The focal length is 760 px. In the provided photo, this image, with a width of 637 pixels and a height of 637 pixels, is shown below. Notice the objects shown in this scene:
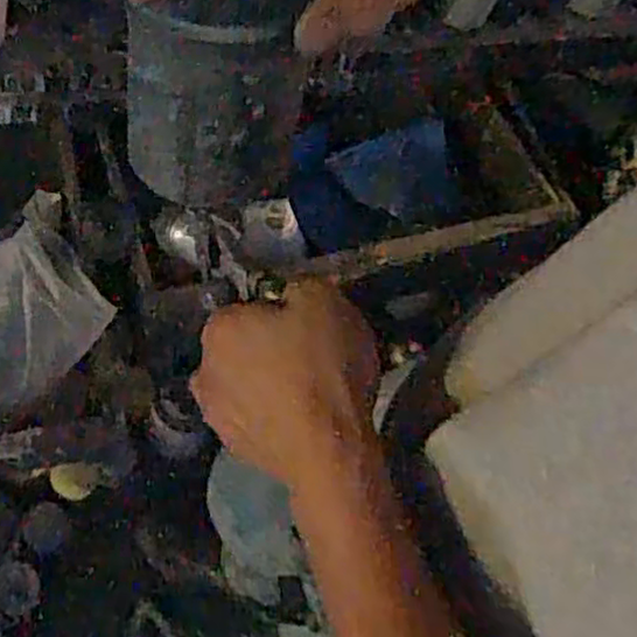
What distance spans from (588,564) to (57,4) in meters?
0.68

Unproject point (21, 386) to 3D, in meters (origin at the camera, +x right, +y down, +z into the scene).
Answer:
(-0.271, 0.066, 0.683)

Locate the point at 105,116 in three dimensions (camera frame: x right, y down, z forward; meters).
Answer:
(-0.222, -0.211, 0.763)

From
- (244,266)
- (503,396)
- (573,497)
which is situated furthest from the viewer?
(244,266)

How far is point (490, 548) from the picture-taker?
329mm

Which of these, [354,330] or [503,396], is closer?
[503,396]

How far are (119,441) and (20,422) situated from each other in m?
0.09

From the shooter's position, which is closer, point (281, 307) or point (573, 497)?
point (573, 497)

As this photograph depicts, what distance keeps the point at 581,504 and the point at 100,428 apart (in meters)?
0.51

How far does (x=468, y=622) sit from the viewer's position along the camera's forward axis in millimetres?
328

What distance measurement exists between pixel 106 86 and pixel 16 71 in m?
0.10

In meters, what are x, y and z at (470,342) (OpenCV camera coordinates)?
(0.059, 0.007, 0.349)

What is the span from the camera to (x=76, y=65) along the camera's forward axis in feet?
2.41

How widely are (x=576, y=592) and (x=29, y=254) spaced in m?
0.52

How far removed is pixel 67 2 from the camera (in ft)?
2.36

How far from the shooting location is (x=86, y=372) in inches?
27.81

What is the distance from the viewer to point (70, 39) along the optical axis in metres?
0.72

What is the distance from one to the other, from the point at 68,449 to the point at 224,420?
37.0cm

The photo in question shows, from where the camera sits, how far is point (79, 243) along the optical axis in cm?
76.5

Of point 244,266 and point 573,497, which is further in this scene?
point 244,266

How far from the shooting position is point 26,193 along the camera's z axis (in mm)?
761

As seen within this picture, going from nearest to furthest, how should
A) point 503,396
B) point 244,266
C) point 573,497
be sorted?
point 573,497, point 503,396, point 244,266

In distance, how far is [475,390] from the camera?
34.1cm
